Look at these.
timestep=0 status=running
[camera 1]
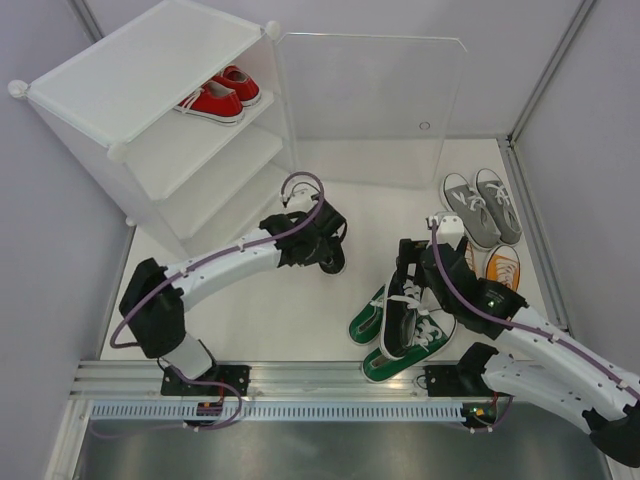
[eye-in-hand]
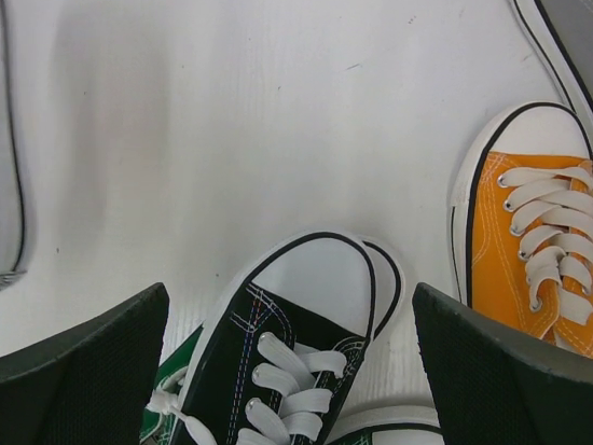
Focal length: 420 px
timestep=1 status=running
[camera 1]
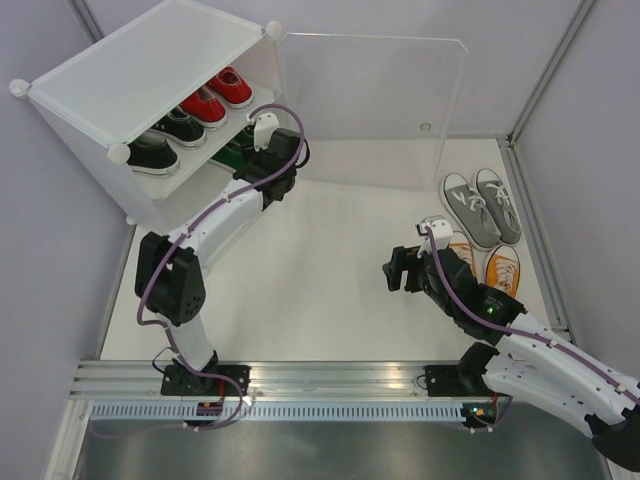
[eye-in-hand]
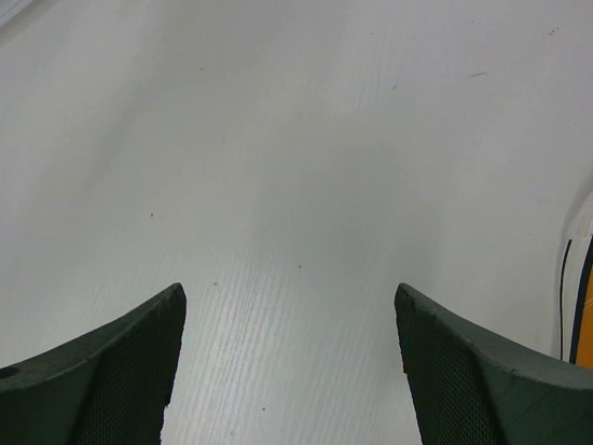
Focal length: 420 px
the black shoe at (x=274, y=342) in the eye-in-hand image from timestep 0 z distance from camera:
209 mm
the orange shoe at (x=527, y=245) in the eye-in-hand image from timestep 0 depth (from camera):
255 mm
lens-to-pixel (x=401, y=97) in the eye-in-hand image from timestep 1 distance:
331 mm
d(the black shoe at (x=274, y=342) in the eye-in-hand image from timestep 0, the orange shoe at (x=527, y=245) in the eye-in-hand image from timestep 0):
165 mm
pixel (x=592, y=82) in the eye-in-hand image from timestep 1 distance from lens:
305 mm
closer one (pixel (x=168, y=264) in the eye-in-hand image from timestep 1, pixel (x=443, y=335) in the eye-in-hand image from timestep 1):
pixel (x=443, y=335) in the eye-in-hand image from timestep 1
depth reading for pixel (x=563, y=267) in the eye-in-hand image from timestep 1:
272 mm
